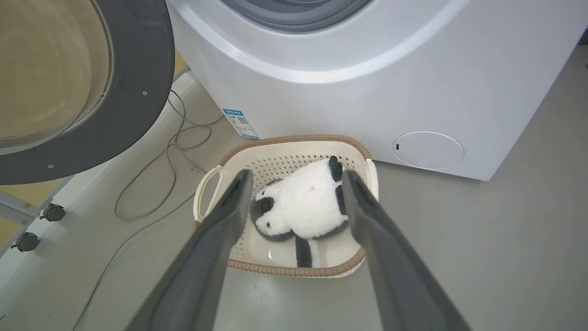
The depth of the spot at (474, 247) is 37.6 cm.
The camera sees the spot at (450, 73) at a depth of 27.8 cm.
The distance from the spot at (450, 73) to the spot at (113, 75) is 50.5 cm.
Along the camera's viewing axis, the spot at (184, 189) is 68.1 cm out.
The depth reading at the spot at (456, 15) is 22.8 cm.
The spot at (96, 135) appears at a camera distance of 40.2 cm.
